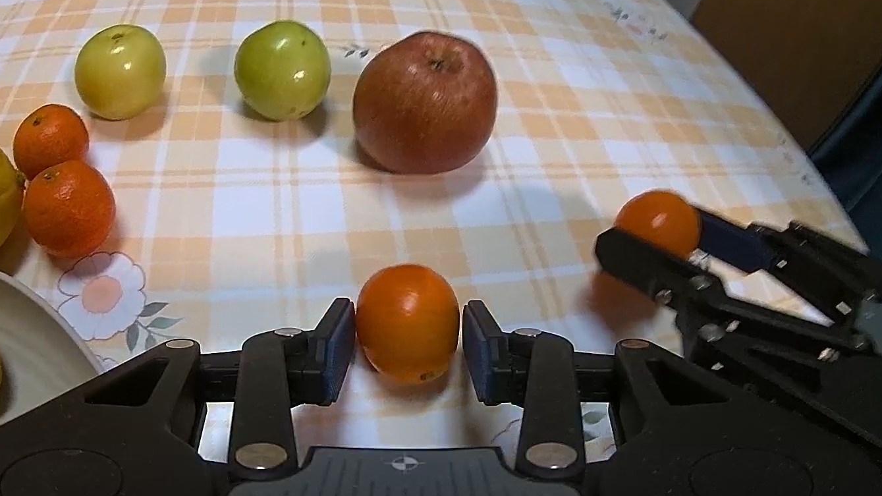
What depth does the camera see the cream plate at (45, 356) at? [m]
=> The cream plate at (45, 356) sits about 0.131 m away.
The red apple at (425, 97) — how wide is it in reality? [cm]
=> About 6.2 cm, judging by the image.
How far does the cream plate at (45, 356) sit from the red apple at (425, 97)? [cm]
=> Just about 17.6 cm.
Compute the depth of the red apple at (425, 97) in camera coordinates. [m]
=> 0.194 m.
